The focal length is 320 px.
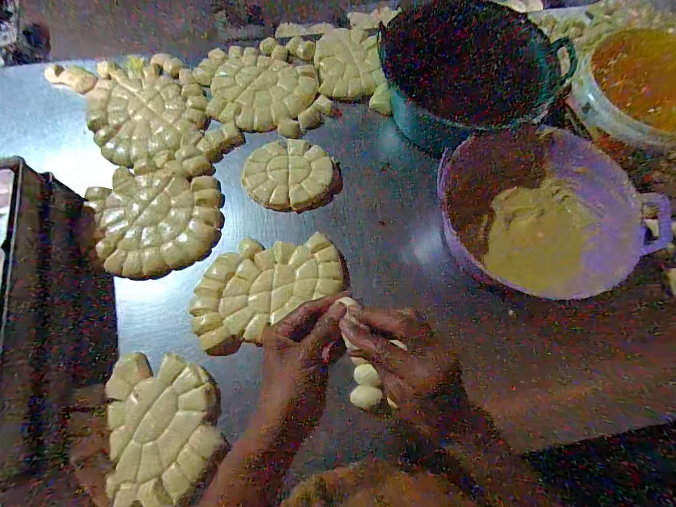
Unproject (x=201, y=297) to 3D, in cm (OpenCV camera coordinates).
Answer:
(-21.7, 7.0, 51.3)

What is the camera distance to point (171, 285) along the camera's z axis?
532 mm

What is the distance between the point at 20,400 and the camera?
427 millimetres

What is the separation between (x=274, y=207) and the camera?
22.83 inches

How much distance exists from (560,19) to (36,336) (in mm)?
1165

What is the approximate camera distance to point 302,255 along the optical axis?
0.543 m

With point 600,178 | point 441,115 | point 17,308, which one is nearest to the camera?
point 17,308

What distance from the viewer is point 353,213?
60.1 cm

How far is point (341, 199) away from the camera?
60.6 cm

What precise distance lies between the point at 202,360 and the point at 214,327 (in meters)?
0.051

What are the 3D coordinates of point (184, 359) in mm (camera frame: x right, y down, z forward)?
(-232, 160, 489)

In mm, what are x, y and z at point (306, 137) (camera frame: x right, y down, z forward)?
(-61, -228, 632)

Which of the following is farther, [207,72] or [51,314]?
[207,72]

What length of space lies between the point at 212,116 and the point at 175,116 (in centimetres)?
7.0

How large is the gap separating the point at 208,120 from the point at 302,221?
0.281 metres

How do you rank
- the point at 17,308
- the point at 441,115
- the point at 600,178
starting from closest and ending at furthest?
1. the point at 17,308
2. the point at 600,178
3. the point at 441,115

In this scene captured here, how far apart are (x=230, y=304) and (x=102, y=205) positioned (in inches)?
11.63

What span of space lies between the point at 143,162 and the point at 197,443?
48.3 centimetres

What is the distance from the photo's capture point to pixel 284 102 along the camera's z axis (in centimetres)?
64.5

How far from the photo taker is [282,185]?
585mm

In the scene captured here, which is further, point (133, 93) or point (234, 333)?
point (133, 93)

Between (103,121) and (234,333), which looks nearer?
(234,333)

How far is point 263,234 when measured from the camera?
0.580 metres
